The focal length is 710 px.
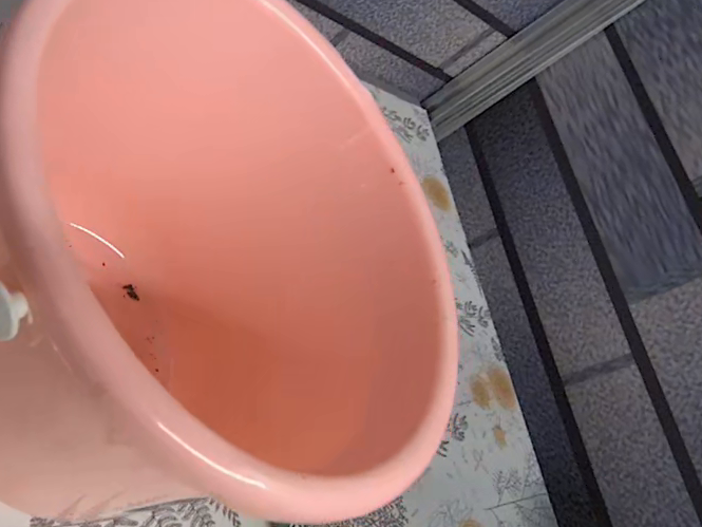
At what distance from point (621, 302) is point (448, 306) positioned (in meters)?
0.498

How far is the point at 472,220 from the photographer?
0.893m

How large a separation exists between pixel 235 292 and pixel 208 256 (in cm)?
2.5

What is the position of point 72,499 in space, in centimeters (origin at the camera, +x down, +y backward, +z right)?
(8.8, -27.3, -11.2)

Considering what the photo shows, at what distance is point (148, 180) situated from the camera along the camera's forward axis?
1.217 feet

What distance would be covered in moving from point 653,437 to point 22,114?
68.4 centimetres

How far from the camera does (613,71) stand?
809mm

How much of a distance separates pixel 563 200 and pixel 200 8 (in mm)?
599

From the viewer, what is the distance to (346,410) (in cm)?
31.3

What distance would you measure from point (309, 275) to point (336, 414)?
0.075m

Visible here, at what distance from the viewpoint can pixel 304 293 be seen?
367 mm

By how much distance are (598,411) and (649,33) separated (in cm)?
35.7

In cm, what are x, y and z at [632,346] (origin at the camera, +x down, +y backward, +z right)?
(7.1, -76.2, 25.5)

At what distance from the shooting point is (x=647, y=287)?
761mm

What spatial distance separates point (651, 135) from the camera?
0.776 m

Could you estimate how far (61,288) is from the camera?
18.0 centimetres

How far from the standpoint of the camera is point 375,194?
347mm

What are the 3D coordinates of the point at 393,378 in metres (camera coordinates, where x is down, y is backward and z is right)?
(0.044, -0.312, 0.014)
